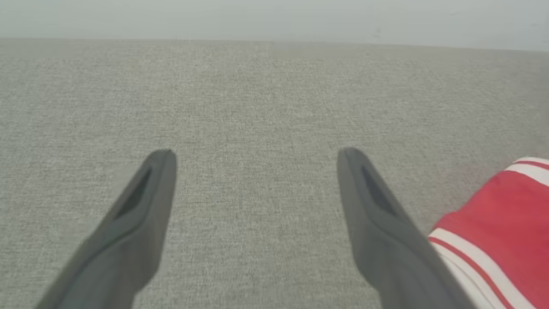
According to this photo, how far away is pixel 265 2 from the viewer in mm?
555

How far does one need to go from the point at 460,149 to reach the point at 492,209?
2.56 inches

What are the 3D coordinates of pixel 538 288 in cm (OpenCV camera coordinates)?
(12.6, 6.4, 19.6)

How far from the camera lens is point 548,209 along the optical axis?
8.91 inches

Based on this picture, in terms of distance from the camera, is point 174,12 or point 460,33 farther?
point 460,33

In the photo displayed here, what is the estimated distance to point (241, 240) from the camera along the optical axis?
0.714ft

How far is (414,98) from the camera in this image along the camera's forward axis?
33.8 cm

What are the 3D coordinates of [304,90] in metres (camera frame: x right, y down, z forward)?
(0.025, -0.053, 0.335)

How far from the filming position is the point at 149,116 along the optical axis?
292mm

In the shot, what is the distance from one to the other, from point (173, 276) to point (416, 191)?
0.491 ft

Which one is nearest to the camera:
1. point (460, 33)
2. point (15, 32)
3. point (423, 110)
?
point (423, 110)

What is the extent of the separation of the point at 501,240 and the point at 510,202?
28 millimetres

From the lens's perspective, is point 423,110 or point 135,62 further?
point 135,62

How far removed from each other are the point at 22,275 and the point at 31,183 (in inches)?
2.48

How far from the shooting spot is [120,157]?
258mm

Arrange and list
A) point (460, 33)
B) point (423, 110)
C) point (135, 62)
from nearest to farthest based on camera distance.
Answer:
point (423, 110), point (135, 62), point (460, 33)

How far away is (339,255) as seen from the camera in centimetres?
21.6

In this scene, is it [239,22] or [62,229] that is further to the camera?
[239,22]

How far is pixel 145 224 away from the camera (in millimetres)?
80

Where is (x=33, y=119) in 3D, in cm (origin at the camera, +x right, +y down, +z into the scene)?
(-16.9, -2.5, 28.3)

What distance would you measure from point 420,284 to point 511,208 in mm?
193

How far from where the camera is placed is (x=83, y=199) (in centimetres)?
23.1

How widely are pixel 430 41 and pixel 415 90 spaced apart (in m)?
0.321
